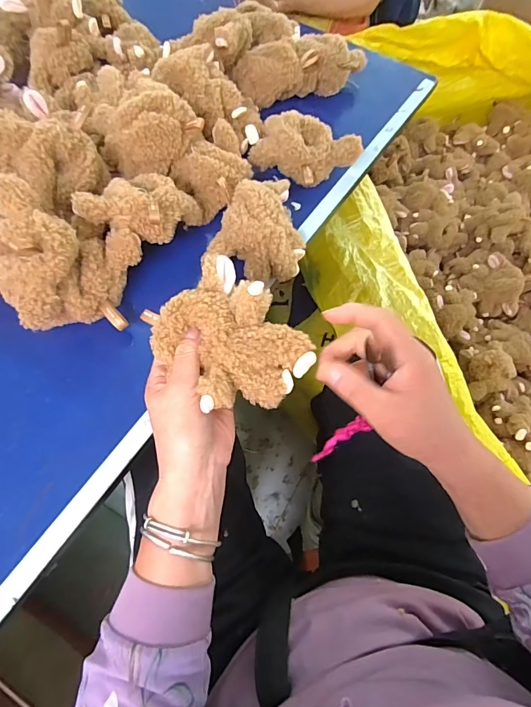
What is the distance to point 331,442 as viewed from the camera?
17.20 inches

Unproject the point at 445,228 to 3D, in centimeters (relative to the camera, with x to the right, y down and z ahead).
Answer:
(40.7, -28.2, 88.6)

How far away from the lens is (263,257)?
1.391 ft

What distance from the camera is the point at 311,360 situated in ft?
1.018

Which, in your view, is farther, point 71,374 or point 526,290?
point 526,290

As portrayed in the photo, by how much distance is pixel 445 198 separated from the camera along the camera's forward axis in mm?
894

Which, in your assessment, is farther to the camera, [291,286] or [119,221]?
[291,286]

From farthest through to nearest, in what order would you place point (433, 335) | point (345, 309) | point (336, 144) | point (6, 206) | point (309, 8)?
point (309, 8)
point (433, 335)
point (336, 144)
point (6, 206)
point (345, 309)

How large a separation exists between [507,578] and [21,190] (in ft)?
1.730

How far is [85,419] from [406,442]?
0.294 metres

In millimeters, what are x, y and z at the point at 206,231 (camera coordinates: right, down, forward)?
(-73, -149, 481)

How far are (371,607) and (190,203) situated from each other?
0.446 metres

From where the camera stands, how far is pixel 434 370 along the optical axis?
0.954 feet

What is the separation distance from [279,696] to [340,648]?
63mm

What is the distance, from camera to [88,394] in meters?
0.393

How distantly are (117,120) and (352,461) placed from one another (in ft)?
1.569

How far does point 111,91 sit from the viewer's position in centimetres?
47.5

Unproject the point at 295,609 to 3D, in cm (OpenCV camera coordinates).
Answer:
(3.0, 25.6, 39.3)

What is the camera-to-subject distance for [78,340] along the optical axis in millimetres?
418

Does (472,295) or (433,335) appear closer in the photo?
(433,335)

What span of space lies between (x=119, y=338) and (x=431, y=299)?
2.146 feet

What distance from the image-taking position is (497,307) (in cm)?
86.8

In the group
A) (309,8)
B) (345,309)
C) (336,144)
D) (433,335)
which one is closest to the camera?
(345,309)
